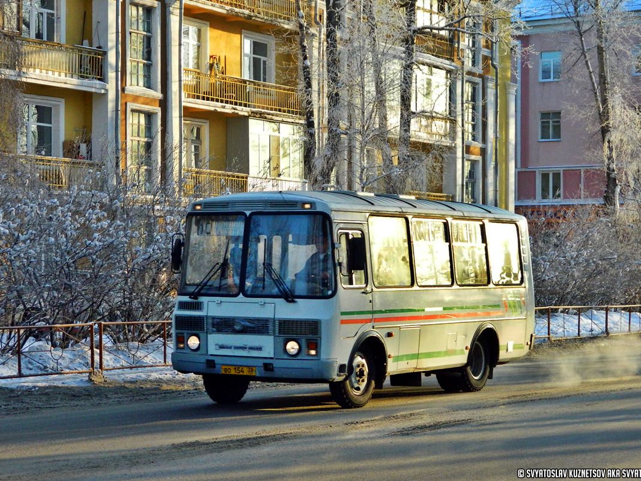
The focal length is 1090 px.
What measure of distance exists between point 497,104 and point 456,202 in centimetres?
3331

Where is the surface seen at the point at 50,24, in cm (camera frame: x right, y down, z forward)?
(-742, -593, 3011)

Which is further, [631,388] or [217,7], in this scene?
[217,7]

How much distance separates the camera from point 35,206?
19.5 m

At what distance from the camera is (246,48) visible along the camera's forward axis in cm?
3709

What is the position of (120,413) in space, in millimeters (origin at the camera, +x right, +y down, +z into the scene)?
(-2513, 2177, 13745)

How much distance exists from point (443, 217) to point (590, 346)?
12.4 meters

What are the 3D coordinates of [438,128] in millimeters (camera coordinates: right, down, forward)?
(4801, -4521, 44417)

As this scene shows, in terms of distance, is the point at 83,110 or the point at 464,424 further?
the point at 83,110

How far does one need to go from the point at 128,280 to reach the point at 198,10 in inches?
605

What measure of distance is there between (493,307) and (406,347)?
2.88 metres

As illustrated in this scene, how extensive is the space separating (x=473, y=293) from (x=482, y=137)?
34508mm

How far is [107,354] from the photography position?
18.4 m

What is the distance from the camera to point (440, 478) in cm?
929

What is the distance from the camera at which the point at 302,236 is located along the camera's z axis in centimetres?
1398

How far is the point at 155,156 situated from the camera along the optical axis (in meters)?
31.0

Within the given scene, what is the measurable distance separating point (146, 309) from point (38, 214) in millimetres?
3030

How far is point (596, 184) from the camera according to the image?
61.6 metres

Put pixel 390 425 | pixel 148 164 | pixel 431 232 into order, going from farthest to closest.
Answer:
pixel 148 164
pixel 431 232
pixel 390 425

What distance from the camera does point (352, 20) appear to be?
3141 cm

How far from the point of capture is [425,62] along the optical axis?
136 feet

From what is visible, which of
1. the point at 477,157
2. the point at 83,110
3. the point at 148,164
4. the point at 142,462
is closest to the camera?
the point at 142,462

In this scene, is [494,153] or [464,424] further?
[494,153]
